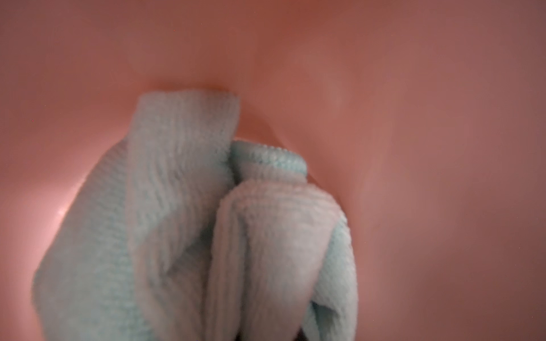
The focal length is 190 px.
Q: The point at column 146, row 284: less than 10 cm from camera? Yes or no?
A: yes
